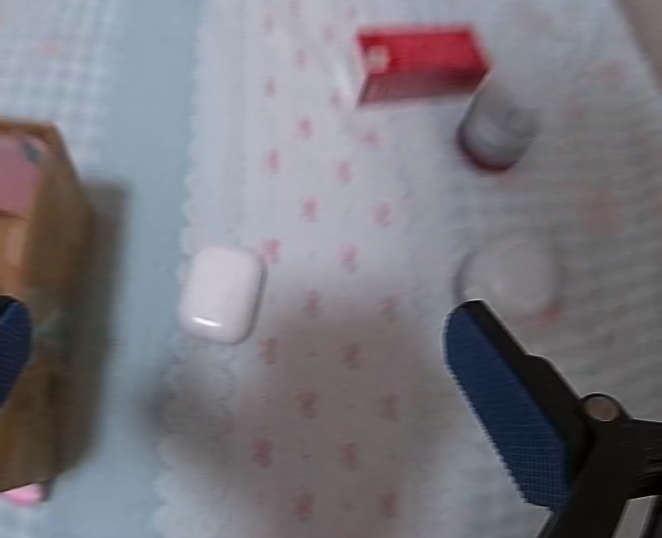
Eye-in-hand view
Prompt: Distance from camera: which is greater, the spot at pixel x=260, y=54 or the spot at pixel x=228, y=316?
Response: The spot at pixel x=260, y=54.

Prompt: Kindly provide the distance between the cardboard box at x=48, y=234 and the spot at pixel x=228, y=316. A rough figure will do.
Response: 4 inches.

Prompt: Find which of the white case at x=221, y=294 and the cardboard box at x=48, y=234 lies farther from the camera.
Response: The white case.

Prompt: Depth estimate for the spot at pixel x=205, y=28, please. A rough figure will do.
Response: 13 inches.

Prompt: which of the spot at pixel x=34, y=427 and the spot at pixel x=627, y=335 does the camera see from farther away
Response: The spot at pixel x=627, y=335.

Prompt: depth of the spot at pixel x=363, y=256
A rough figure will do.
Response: 10 inches.

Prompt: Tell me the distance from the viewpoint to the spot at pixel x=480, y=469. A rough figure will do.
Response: 9 inches.

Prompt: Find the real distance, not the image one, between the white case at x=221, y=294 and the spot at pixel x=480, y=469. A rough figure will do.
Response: 6 inches.

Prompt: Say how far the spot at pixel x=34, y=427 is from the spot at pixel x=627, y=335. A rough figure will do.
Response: 13 inches.

